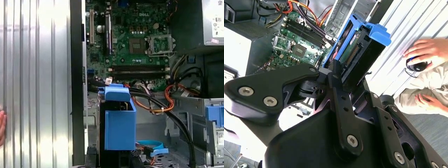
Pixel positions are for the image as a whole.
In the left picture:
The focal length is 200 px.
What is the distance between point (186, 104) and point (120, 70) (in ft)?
0.566

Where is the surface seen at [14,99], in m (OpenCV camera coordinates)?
(-0.244, 0.038, 0.483)

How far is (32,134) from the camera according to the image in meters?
0.489

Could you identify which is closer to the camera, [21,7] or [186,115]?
[186,115]

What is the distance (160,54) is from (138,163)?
17.11 inches

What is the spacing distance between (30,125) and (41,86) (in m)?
0.099

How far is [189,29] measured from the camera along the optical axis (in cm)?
44.4

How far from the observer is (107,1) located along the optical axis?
0.496 metres

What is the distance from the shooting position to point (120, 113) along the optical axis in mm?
127

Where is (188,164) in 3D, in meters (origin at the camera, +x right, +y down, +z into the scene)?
(0.153, 0.161, 0.410)

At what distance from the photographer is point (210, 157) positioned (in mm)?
392

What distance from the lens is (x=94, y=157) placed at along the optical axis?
0.136 m

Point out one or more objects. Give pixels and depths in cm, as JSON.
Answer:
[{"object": "disk", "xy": [119, 121], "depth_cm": 12.7}]

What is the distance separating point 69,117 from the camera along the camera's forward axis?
0.500 metres

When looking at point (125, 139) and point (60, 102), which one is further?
point (60, 102)

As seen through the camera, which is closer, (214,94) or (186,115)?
(186,115)

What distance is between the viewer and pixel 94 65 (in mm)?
499

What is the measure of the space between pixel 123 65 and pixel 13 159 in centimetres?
36.0
